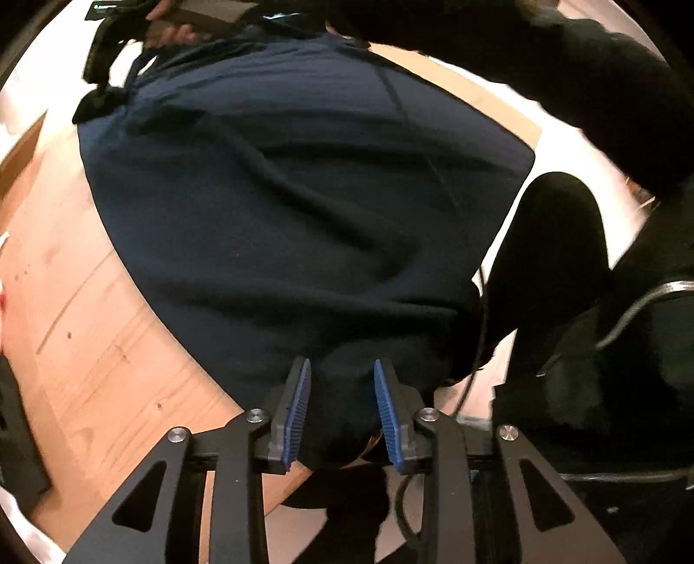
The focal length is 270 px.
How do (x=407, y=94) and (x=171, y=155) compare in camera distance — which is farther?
(x=407, y=94)

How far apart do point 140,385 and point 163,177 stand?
15.0cm

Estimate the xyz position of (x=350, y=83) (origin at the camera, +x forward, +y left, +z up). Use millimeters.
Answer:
(223, -6, 225)

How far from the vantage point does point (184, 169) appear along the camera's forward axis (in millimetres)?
161

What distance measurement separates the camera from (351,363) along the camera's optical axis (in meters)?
0.13

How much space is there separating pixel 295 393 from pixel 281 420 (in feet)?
0.06

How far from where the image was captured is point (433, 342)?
138mm

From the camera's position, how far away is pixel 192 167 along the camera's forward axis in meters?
0.16

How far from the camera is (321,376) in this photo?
122 millimetres

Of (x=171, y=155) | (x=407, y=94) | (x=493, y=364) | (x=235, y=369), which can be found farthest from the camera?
(x=493, y=364)

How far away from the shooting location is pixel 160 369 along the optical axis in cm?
12.7

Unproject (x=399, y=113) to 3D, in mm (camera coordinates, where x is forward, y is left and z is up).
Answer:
(207, -52, 169)

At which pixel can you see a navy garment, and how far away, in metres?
(304, 208), 0.156 metres

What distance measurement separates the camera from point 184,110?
18.1 cm

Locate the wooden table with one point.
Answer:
(87, 347)

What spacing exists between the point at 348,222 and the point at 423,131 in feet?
0.44

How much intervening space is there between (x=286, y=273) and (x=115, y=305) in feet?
0.42

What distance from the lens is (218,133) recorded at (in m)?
0.17

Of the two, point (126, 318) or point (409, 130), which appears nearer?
point (126, 318)
